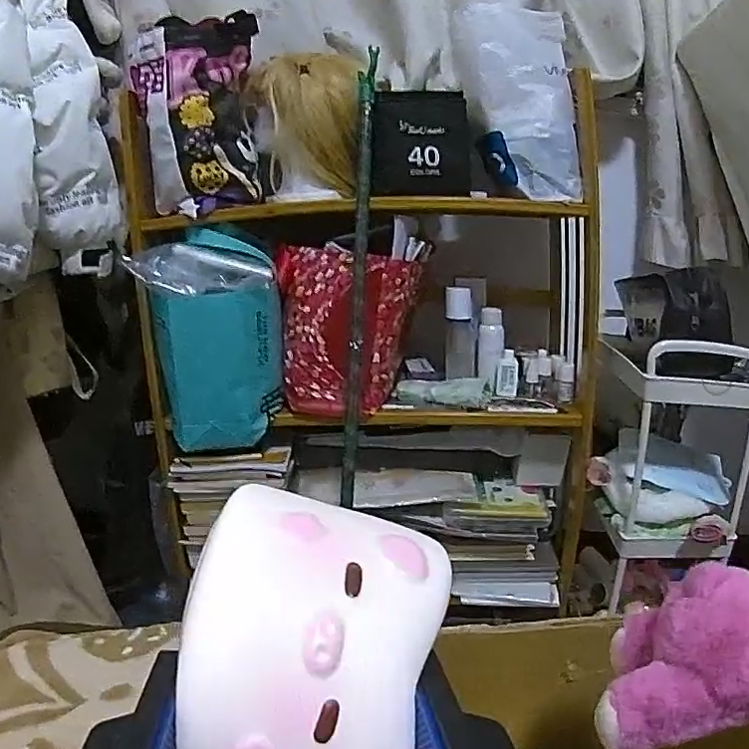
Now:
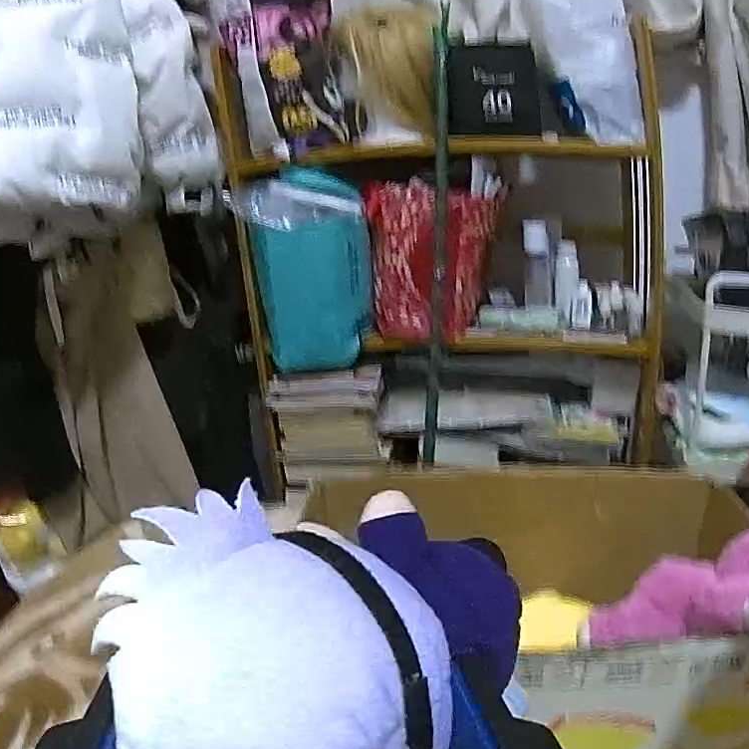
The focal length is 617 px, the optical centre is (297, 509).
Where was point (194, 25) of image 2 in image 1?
[105, 68]
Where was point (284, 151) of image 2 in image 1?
[191, 208]
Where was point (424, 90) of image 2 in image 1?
[346, 142]
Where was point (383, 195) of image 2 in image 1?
[296, 258]
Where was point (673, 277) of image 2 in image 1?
[605, 341]
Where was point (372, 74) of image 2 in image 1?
[290, 124]
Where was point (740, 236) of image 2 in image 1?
[683, 299]
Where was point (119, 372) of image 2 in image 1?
[11, 450]
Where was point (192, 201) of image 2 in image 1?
[90, 263]
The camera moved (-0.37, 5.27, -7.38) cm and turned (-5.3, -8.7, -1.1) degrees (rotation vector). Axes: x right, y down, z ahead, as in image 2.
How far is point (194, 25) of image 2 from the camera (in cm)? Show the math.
Same point in image 1: (105, 68)
Lens distortion: too large to triangulate
Estimated depth ≈ 75.5 cm
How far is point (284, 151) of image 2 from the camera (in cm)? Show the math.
Same point in image 1: (191, 208)
Lens distortion: too large to triangulate
Estimated depth ≈ 86.2 cm
